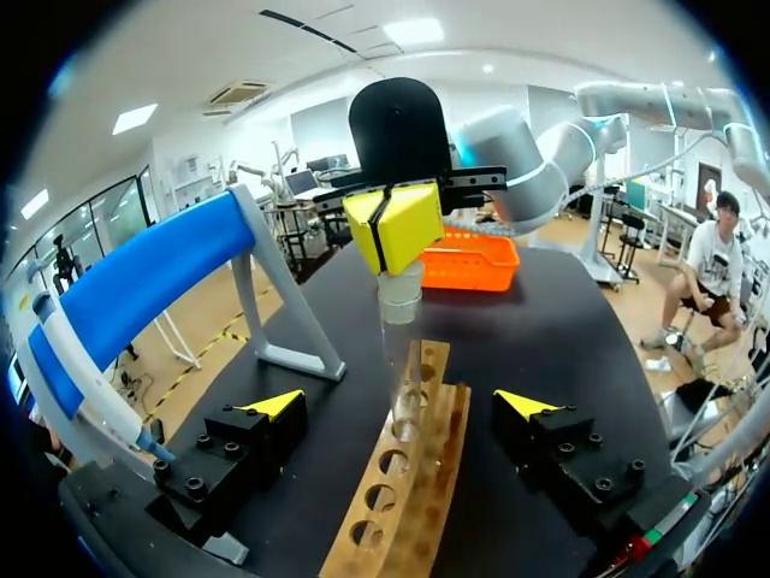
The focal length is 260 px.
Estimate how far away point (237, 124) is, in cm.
359.0
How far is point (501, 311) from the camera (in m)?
0.429
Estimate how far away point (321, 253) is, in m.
2.569
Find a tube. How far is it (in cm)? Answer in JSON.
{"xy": [400, 294], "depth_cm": 10.9}
